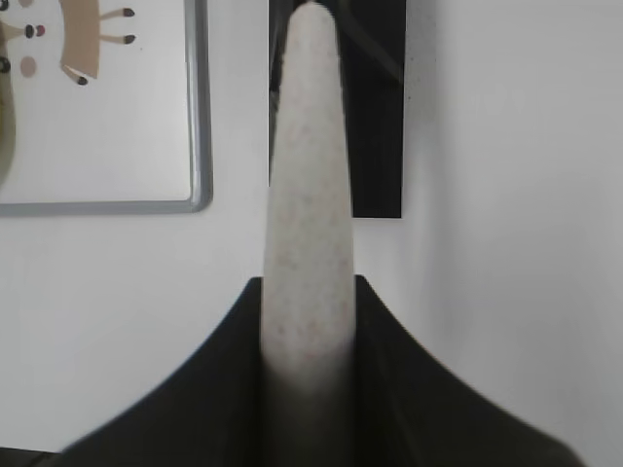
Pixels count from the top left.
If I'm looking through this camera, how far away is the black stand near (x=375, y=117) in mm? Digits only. 275
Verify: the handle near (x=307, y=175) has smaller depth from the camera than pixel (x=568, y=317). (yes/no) Yes
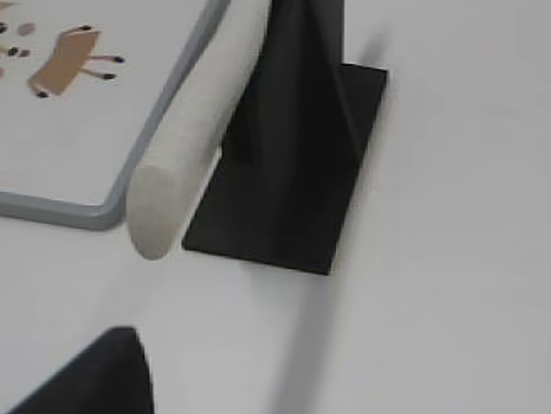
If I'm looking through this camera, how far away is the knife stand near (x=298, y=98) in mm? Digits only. 410
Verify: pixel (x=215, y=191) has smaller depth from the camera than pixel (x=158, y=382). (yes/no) No
